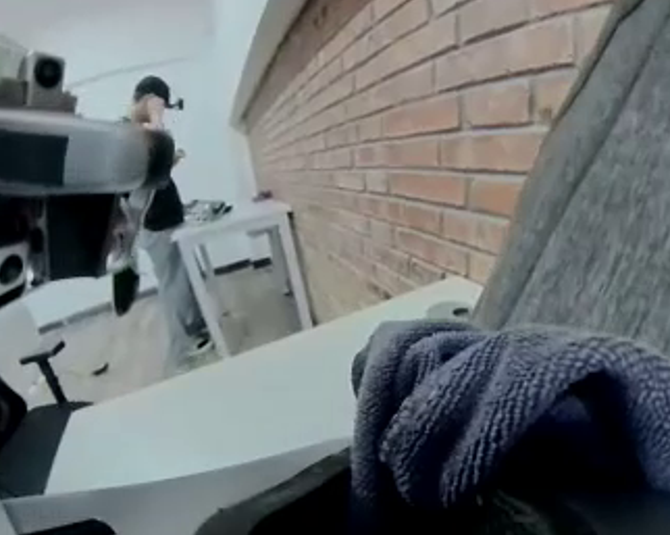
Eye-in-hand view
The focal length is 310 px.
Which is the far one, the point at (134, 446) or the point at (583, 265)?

The point at (134, 446).

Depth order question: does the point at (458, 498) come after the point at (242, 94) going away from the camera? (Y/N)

N.

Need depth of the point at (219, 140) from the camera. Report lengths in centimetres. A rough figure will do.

About 289 centimeters.

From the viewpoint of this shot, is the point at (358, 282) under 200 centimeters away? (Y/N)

Y.

